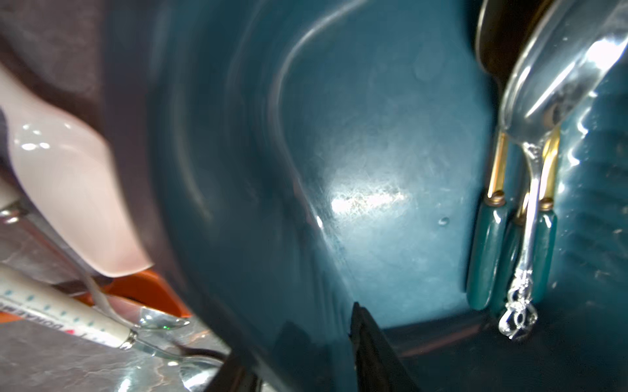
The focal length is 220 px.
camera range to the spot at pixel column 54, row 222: 0.08 m
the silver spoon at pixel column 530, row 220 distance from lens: 0.11 m
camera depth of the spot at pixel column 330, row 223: 0.11 m
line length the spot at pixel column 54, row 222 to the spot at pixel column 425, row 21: 0.15 m
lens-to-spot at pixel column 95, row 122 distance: 0.08 m
